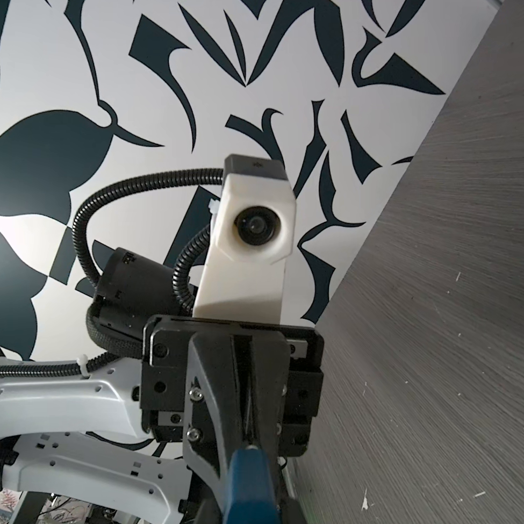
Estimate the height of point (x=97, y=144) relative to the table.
It's 17.9 inches up.
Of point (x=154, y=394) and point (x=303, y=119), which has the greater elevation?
Point (x=154, y=394) is higher.
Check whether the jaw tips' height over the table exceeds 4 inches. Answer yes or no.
yes
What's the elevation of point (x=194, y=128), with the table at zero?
Its height is 12.9 inches.
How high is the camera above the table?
It's 10.9 inches up.
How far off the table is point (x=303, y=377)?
Its height is 7.3 inches.
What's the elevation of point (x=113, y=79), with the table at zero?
Its height is 18.3 inches.
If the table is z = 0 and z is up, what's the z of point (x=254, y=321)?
It's 8.8 inches up.
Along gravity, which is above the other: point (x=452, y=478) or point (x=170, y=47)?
It's point (x=170, y=47).
